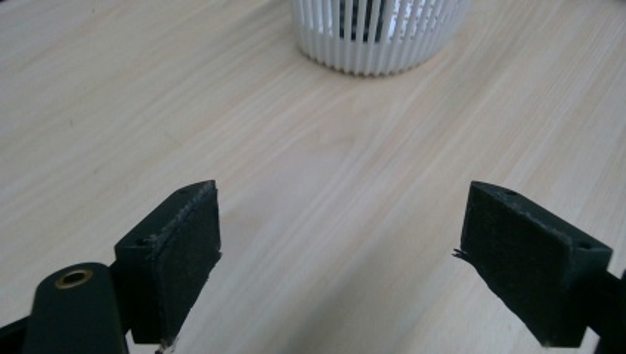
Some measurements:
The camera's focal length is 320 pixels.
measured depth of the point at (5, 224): 18.6 centimeters.
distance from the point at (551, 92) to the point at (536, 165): 7.0 centimeters.
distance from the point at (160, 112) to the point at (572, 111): 28.6 centimeters.
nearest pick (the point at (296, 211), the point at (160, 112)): The point at (296, 211).
